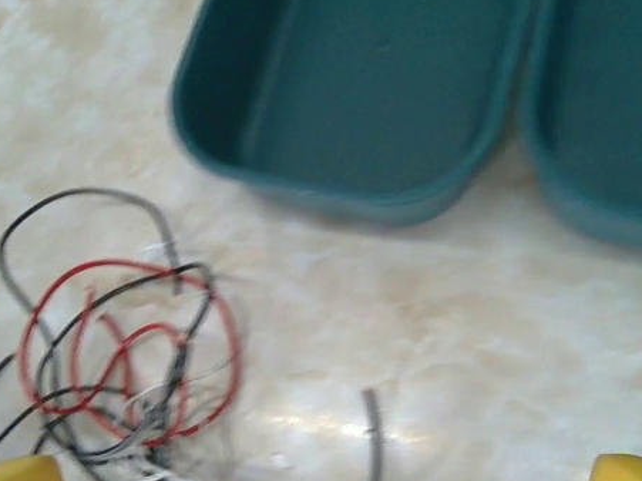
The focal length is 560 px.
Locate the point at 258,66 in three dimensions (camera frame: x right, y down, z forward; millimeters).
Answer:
(-38, -106, 347)

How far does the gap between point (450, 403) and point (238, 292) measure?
13.0 cm

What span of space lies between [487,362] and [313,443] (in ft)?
0.317

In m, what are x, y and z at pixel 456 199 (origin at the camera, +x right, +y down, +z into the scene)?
(0.070, -0.021, 0.290)

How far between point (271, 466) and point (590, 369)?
164mm

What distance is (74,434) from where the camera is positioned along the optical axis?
1.027ft

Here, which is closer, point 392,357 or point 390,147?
point 392,357

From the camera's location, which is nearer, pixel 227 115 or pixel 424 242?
pixel 424 242

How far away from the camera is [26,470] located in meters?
0.081

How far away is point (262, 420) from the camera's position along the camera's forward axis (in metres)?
0.290

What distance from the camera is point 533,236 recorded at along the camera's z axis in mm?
287

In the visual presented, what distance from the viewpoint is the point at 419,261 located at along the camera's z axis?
0.977 feet

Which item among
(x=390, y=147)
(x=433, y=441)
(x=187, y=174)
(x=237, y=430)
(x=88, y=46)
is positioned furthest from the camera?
(x=88, y=46)

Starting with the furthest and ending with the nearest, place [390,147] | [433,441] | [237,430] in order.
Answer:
[390,147]
[237,430]
[433,441]

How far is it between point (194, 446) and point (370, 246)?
144mm

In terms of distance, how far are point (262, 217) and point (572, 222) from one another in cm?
16.6

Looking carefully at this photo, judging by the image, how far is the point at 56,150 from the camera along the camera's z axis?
0.383 meters

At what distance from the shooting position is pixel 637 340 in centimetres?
26.0

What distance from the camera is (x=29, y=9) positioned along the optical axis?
1.421 ft

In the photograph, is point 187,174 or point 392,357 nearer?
point 392,357

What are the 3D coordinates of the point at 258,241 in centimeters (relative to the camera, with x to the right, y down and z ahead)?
(-3.6, 0.1, 32.4)

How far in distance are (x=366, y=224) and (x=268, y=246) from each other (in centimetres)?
5.8

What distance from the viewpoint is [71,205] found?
1.198 feet
